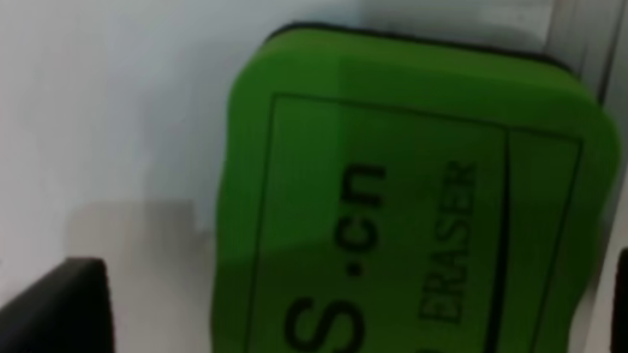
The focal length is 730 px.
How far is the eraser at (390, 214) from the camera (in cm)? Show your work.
True size ≈ 6.1 cm
Endpoints: (216, 204), (599, 227)
Size in the image = √((599 − 216)² + (227 − 204)²) = 384 px
Distance = focal length × true size / size in the image = 730 × 6.1 / 384 = 11.6 cm
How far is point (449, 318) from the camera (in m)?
0.123
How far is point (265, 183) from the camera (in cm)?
11.8
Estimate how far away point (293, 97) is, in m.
0.114
